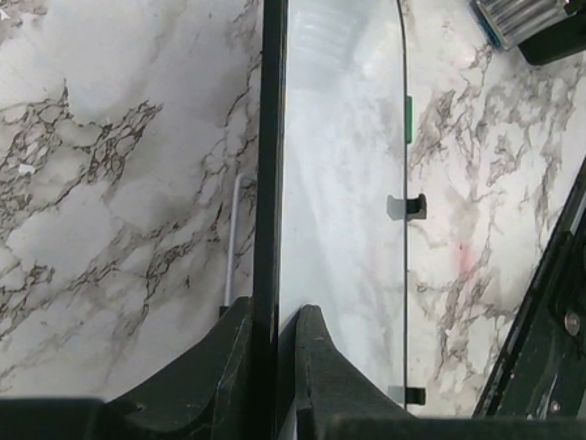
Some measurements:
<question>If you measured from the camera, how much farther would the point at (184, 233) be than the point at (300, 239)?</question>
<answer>By about 6.9 inches.</answer>
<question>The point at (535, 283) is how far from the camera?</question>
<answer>Estimated at 21.5 inches.</answer>
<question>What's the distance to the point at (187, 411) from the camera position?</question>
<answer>About 2.8 inches.</answer>
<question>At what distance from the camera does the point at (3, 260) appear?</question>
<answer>Its depth is about 10.5 inches.</answer>
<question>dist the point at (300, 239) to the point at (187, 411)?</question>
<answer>I'd say 3.3 inches.</answer>
